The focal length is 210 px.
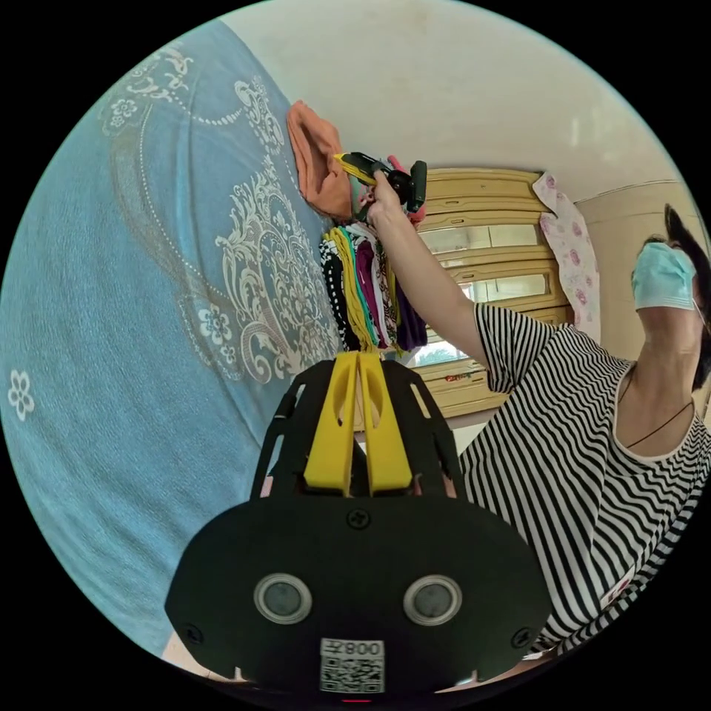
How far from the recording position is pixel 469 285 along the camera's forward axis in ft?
6.043

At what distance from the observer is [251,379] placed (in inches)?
11.33

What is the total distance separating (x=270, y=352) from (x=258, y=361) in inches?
1.69

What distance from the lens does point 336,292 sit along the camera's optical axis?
790mm

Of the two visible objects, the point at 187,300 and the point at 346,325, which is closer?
the point at 187,300

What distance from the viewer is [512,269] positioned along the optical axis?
1.693 metres

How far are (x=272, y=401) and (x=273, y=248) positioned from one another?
1.127ft

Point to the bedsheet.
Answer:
(149,295)

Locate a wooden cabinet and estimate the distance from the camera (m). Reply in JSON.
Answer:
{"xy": [489, 244], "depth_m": 1.673}

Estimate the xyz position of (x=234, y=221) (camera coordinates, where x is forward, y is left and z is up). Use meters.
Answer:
(0.281, 0.218, 0.249)

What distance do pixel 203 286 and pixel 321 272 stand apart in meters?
0.606

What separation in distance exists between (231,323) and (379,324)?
25.17 inches

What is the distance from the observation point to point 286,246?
1.589 ft

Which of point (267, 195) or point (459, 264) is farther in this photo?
point (459, 264)

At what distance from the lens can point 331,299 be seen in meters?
0.806

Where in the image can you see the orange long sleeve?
[319,170]

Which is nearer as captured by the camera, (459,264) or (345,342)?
(345,342)

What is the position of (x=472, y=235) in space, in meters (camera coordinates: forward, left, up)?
(1.664, -1.143, 1.265)

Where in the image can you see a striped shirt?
[578,474]

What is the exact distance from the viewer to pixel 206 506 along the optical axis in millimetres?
151

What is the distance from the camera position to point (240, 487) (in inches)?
8.10
